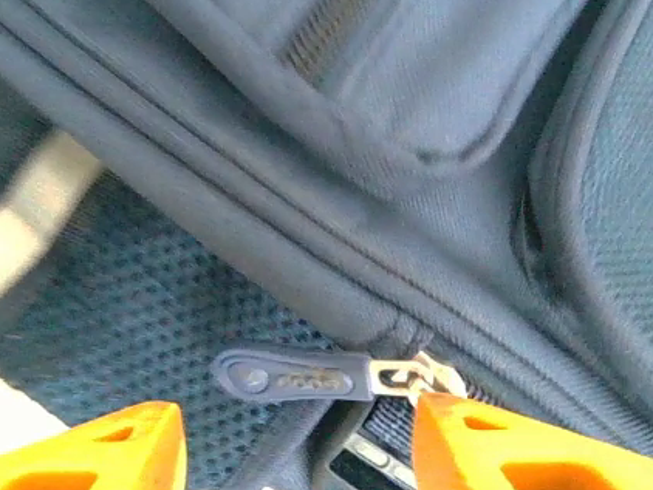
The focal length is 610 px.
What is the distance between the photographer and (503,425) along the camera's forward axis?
0.267 feet

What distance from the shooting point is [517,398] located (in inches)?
4.91

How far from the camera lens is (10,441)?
15.8 centimetres

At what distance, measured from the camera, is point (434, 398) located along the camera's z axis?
8.9 cm

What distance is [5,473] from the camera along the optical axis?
0.07m

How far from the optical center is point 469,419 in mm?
84

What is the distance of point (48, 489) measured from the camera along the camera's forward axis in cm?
7.4

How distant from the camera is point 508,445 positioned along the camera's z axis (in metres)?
0.08

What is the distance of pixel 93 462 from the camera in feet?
0.24
